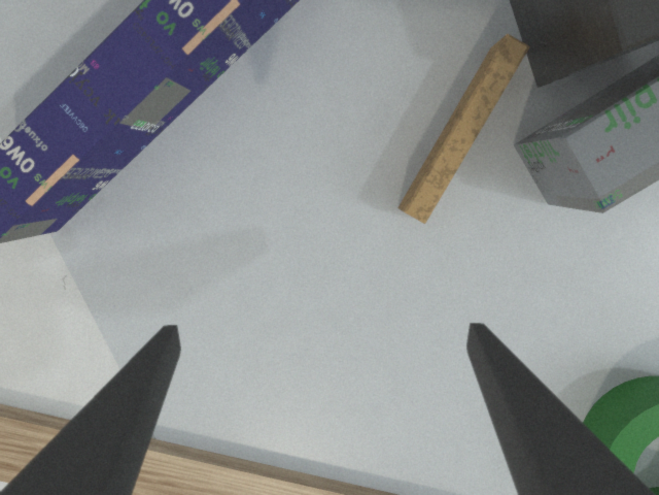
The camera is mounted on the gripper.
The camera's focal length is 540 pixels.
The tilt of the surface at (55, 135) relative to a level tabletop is 0 degrees.
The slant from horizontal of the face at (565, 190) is 90 degrees.
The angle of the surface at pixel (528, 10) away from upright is 0 degrees.
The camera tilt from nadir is 8 degrees.
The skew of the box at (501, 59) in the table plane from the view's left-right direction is 61 degrees.
